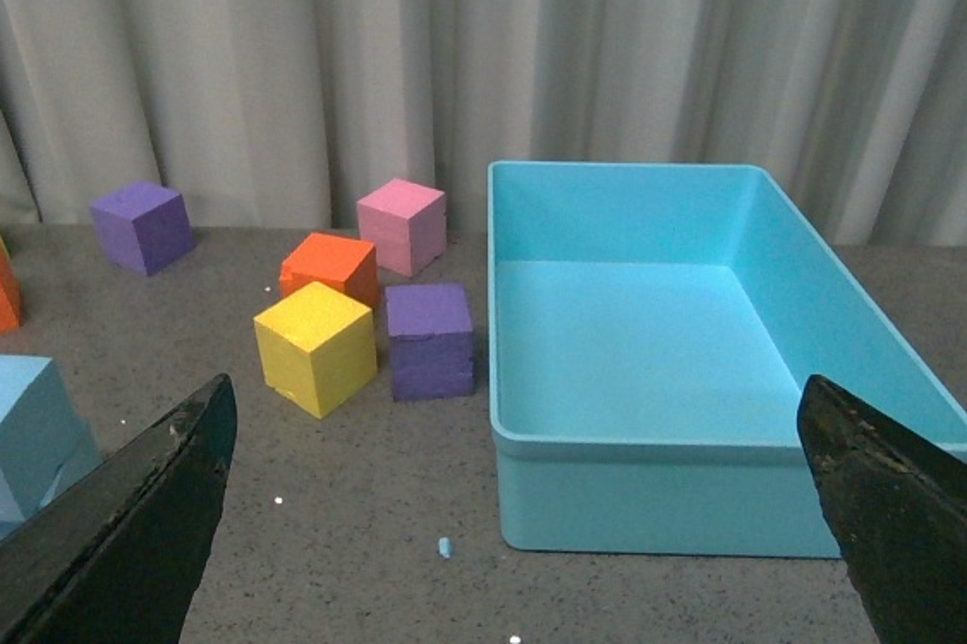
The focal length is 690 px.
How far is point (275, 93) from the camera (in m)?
0.636
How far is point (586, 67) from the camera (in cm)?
67.6
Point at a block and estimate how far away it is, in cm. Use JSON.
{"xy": [318, 352], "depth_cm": 44.9}
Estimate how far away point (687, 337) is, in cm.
54.7
